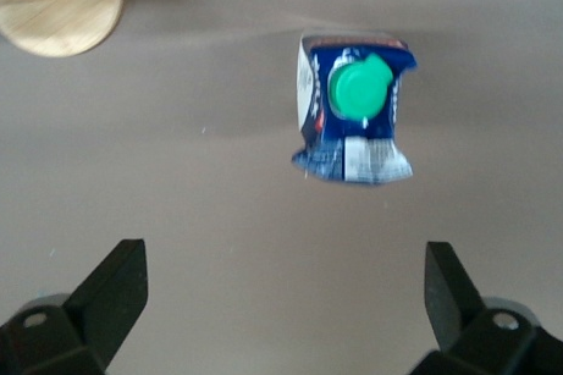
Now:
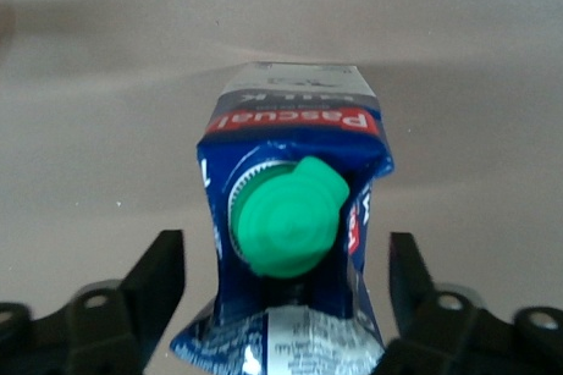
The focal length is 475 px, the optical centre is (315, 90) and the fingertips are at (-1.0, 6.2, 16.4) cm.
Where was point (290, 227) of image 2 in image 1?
[362, 91]
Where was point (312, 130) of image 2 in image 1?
[371, 46]
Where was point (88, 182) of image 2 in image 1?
[182, 113]
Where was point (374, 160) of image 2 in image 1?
[405, 63]
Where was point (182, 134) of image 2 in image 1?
[252, 80]
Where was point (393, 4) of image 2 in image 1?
out of view
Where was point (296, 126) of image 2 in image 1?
[362, 44]
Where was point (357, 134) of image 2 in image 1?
[396, 49]
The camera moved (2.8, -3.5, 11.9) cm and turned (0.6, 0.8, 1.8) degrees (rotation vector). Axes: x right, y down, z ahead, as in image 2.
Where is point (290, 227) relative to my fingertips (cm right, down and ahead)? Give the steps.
In image 1: (362, 91)
Lens distortion: small
With the camera's turn undone = (362, 91) rotated by (-0.6, -0.8, -1.8) degrees = (355, 95)
Shift in y = 95 - 227 = -132 px
Pixels from centre = 95 - 90 = 5 px
Depth = (focal length · move down - pixels from centre · move ahead) / shift = (475 · (-3.5) - 5 · 11.9) / (-132) = (-1662.5 - 59.5) / (-132) = -1722 / (-132) = 13.0 cm
Right of the camera = (x - centre x) · depth / focal length = (290 - 315) · 13.0 / 475 = -0.7 cm
Down from the camera = (y - centre y) · depth / focal length = (227 - 90) · 13.0 / 475 = 3.7 cm
Offset = (right, down, depth) - fingertips = (-0.7, 3.7, 13.0) - (-1.0, 6.2, 16.4) = (0.3, -2.5, -3.4) cm
Between the fingers? no
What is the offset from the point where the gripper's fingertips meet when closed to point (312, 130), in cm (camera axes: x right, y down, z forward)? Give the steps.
In image 1: (371, 46)
Lens distortion: small
With the camera's turn undone = (371, 46) rotated by (-0.6, -0.8, -1.8) degrees = (363, 49)
Shift in y = 49 - 130 = -81 px
Pixels from centre = 49 - 90 = -41 px
Depth = (focal length · move down - pixels from centre · move ahead) / shift = (475 · (-3.5) - (-41) · 11.9) / (-81) = (-1662.5 - (-487.9)) / (-81) = -1174.6 / (-81) = 14.5 cm
Right of the camera = (x - centre x) · depth / focal length = (312 - 315) · 14.5 / 475 = -0.1 cm
Down from the camera = (y - centre y) · depth / focal length = (130 - 90) · 14.5 / 475 = 1.2 cm
Offset = (right, down, depth) - fingertips = (-0.1, 1.2, 14.5) - (-1.0, 6.2, 16.4) = (0.9, -5.0, -1.9) cm
Between the fingers? no
